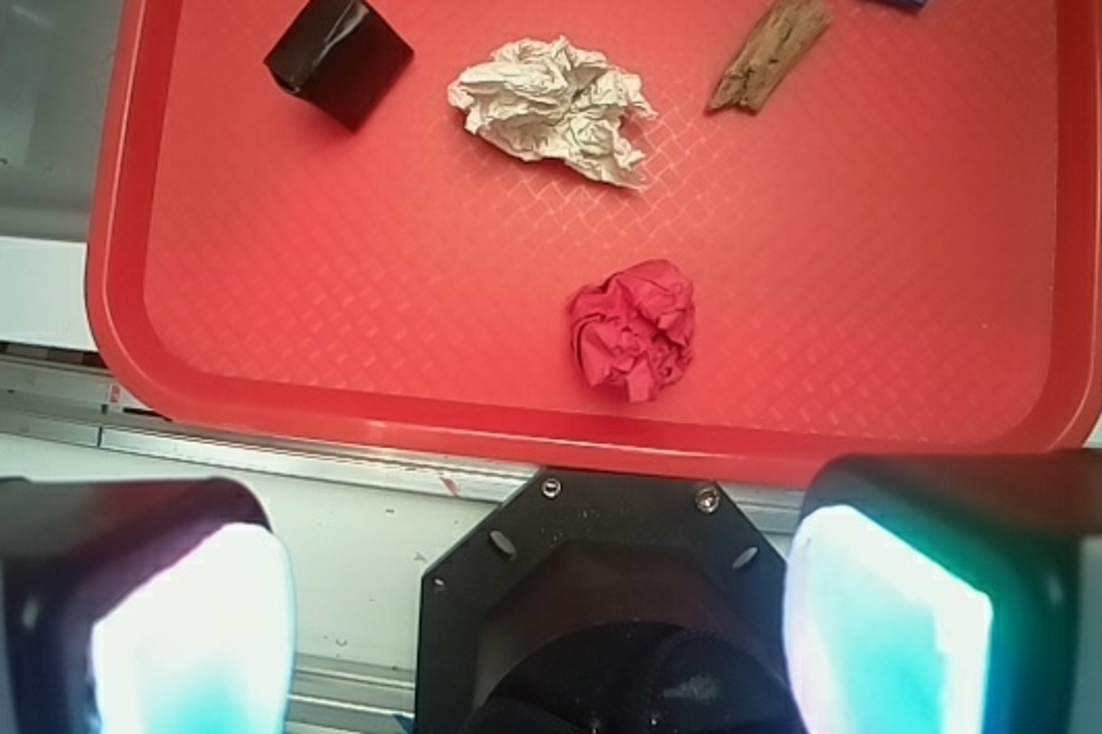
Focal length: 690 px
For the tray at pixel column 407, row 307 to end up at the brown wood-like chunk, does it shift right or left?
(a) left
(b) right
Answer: (b)
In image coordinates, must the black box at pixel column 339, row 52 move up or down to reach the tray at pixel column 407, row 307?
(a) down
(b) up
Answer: (a)
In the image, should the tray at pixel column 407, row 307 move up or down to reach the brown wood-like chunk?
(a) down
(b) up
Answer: (b)
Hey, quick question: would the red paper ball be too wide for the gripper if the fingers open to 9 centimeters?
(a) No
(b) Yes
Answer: (a)
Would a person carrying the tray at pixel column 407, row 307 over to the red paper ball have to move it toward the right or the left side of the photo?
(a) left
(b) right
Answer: (b)
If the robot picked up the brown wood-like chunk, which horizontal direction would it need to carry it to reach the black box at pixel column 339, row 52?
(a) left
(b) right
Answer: (a)
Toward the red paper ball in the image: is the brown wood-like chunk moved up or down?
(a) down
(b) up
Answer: (a)
